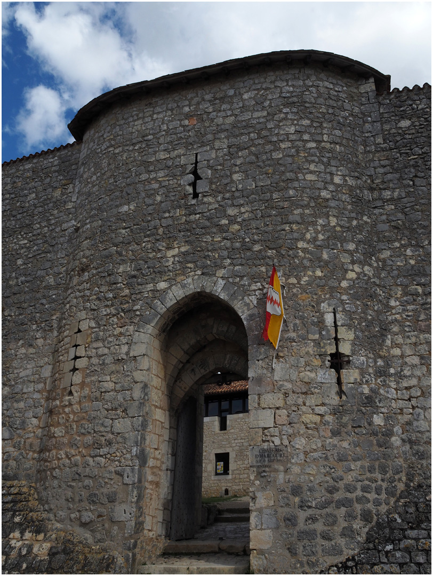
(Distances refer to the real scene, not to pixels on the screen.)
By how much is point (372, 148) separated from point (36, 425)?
21.6ft

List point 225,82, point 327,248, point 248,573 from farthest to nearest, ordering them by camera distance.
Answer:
point 225,82
point 327,248
point 248,573

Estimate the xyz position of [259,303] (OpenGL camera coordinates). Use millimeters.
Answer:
(571, -200, -6852)

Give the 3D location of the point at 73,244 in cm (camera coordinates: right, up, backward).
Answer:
(-241, 73, -879)

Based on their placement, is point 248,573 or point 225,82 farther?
point 225,82

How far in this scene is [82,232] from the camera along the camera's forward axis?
28.0 feet

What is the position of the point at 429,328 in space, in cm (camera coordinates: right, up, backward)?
(274, -53, -673)

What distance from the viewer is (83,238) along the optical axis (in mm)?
8453

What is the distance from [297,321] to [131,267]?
8.67 feet

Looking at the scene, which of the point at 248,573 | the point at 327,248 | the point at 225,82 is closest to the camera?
the point at 248,573

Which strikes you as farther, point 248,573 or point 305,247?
point 305,247

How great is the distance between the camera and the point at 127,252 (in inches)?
309

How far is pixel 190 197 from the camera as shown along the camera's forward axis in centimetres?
782

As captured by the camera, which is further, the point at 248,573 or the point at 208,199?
the point at 208,199

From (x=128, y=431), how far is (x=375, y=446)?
121 inches

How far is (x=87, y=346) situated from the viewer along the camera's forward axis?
756cm

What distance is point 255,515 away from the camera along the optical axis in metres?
5.91

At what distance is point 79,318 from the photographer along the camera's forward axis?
7.83 meters

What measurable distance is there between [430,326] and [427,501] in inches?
83.7

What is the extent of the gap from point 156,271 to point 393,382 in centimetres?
356

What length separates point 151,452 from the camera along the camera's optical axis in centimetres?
696

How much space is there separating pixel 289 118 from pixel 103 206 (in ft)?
10.6

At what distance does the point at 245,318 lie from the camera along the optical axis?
22.4ft
